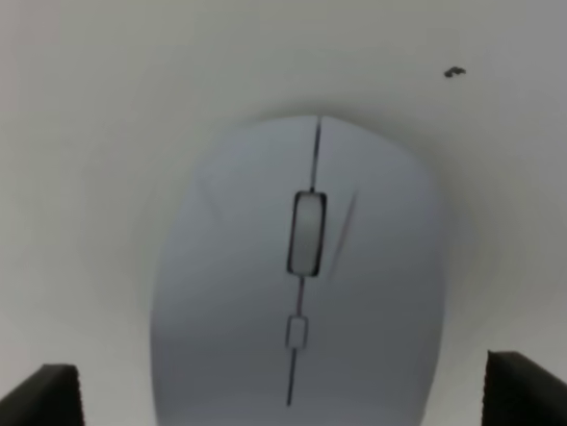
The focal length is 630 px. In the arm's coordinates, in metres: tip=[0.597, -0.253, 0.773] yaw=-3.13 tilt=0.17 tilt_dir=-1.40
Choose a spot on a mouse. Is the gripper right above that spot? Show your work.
Mouse: at (299, 301)
Spot straight below the gripper: (274, 373)
Offset right in the image: about 0.005 m
Offset up in the image: about 0.014 m
Image right, in the arm's axes = (cos(yaw), sin(yaw)) = (cos(-3.13), sin(-3.13)) = (-1.000, -0.012)
Image up, in the arm's axes = (-sin(yaw), cos(yaw)) = (0.012, -1.000)
Move = offset right * image right + offset up * image up = 0.005 * (-1.000, -0.012) + 0.014 * (0.012, -1.000) = (-0.005, -0.014) m
New position = tip + move = (0.597, -0.253) + (-0.005, -0.014) = (0.592, -0.267) m
Distance to move = sqrt((-0.005)^2 + (-0.014)^2) = 0.015 m
Lined up (within 0.02 m)? 0.015 < 0.02, so yes
